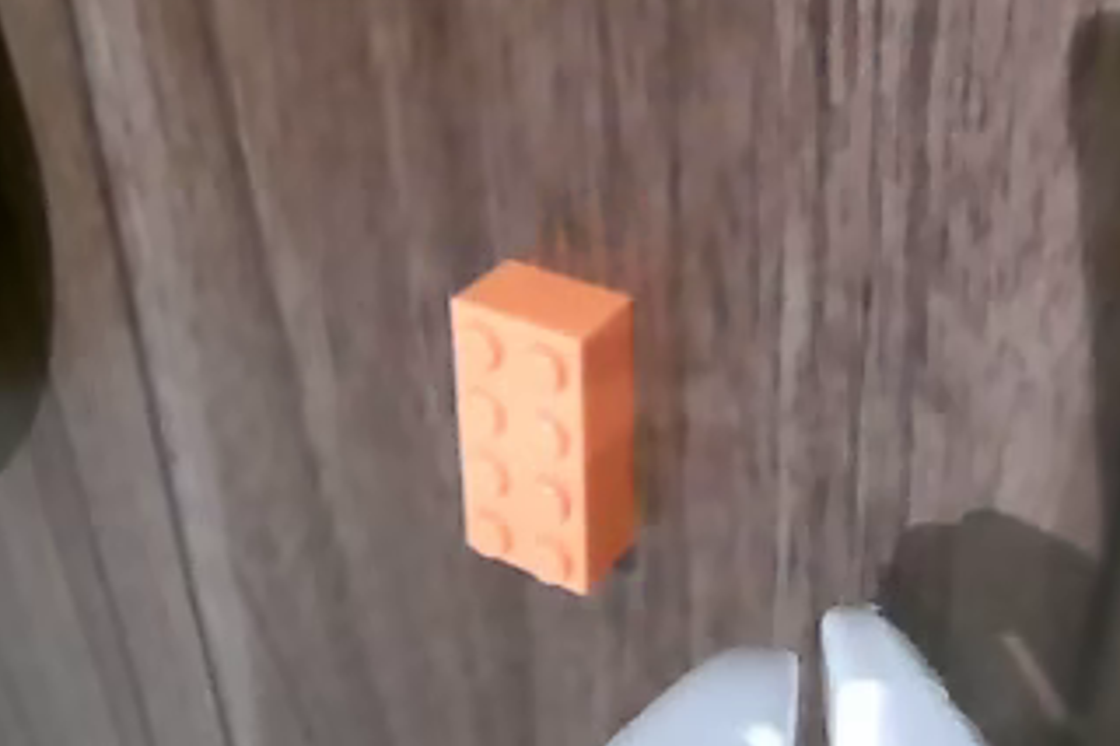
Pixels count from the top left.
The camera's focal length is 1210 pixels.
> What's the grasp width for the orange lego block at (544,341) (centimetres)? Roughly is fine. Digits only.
2
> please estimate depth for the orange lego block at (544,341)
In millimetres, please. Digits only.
124
